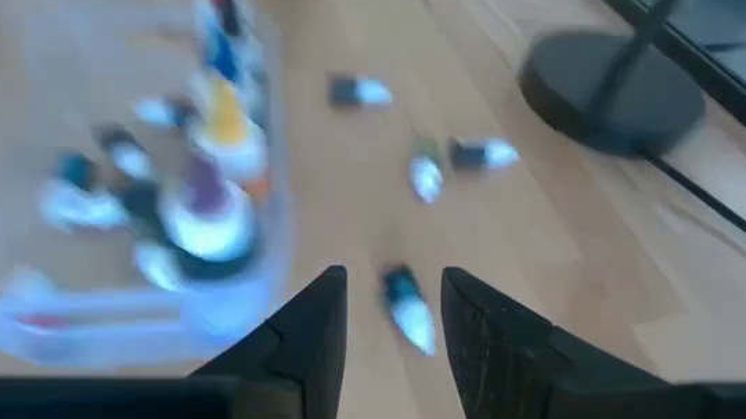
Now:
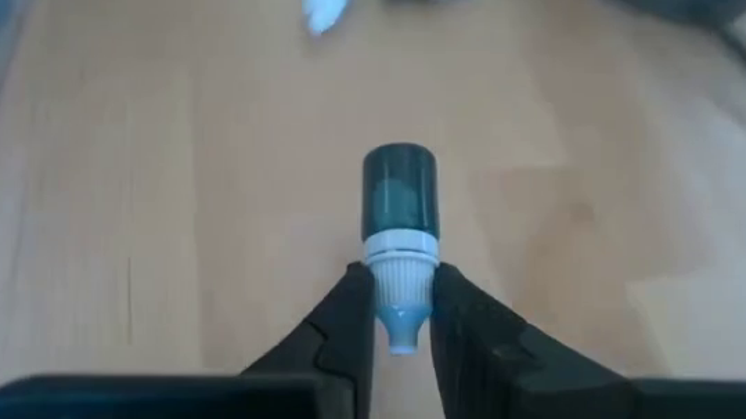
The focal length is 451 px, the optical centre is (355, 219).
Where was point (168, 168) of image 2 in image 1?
[365, 286]
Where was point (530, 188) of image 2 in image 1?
[562, 276]
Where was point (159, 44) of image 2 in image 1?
[340, 215]
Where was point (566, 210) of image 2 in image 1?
[586, 287]
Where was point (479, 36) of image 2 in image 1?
[513, 185]
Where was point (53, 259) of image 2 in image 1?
hidden
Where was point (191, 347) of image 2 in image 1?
[404, 380]
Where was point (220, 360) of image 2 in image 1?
[420, 385]
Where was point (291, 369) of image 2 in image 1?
on the gripper
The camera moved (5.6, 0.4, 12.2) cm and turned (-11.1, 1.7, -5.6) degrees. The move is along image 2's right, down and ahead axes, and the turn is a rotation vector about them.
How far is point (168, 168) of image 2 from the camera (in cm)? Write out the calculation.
Match in image 1: (365, 286)
Lens distortion: small
With the camera's turn undone = (365, 286) rotated by (11.1, -1.7, 5.6) degrees = (349, 198)
Disparity in x = 349 - 168 = 181 px
Pixels from centre = 349 - 355 = -6 px
Depth = (focal length * move right - pixels from centre * move ahead) / disparity = (451 * 5.6 - (-6) * 12.2) / 181 = (2525.6 - (-73.2)) / 181 = 2598.8 / 181 = 14.4 cm
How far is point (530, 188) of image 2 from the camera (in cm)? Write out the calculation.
Match in image 1: (562, 276)
Lens distortion: small
With the camera's turn undone = (562, 276) rotated by (11.1, -1.7, 5.6) degrees = (542, 207)
Disparity in y = 207 - 188 = 19 px
Pixels from centre = 207 - 219 = -12 px
Depth = (focal length * move down - pixels from centre * move ahead) / disparity = (451 * 0.4 - (-12) * 12.2) / 19 = (180.4 - (-146.4)) / 19 = 326.8 / 19 = 17.2 cm
